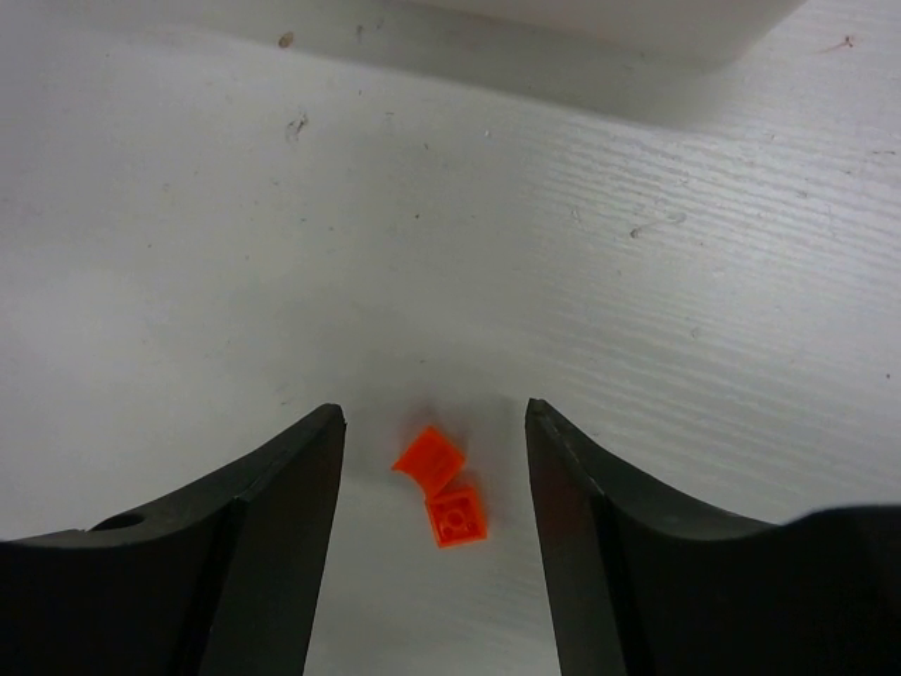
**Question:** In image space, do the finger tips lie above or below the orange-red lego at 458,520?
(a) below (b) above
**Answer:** b

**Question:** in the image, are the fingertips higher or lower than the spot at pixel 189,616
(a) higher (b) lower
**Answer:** a

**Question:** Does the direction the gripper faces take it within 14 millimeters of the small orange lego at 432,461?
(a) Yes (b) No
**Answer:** b

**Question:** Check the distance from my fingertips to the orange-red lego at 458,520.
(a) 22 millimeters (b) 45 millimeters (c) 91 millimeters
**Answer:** b

